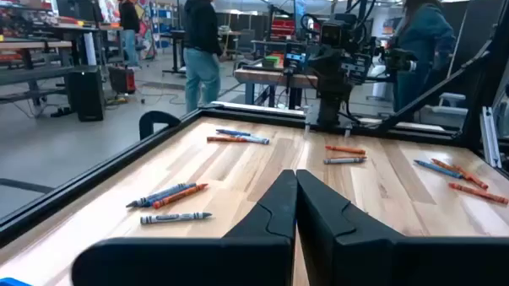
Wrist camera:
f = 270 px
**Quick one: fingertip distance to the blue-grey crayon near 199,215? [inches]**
~11.9 inches

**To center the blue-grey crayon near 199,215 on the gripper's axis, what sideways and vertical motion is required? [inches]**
4.4 inches left / 6.9 inches down

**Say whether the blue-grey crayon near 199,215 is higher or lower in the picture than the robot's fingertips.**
lower

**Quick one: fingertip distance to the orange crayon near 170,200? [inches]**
~13.7 inches

